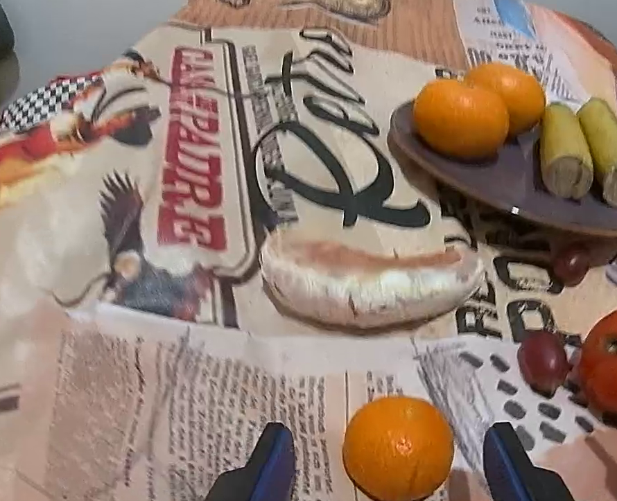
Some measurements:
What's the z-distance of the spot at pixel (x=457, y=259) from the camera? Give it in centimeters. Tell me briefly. 18.5 centimetres, roughly.
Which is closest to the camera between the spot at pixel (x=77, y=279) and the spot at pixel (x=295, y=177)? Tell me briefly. The spot at pixel (x=77, y=279), I think.
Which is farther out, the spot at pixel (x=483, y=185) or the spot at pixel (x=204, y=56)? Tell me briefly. The spot at pixel (x=204, y=56) is more distant.
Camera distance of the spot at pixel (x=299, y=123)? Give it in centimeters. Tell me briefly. Close to 27.2 centimetres.
